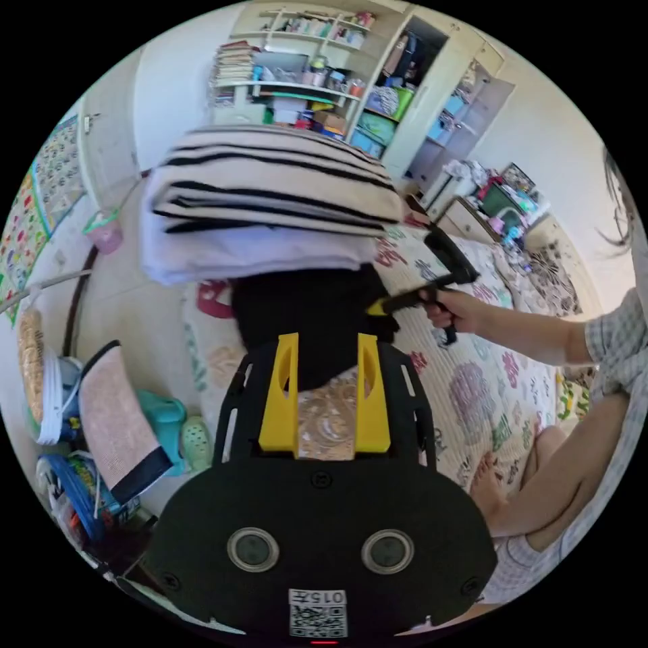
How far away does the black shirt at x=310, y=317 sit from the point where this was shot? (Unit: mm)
288 mm

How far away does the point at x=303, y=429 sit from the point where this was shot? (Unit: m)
0.231 m

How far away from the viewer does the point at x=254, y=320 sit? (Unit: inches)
10.5 in

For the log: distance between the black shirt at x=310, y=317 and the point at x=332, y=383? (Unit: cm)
10.4 cm

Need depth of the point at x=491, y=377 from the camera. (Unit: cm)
37.1 cm

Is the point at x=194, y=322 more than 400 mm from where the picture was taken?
no

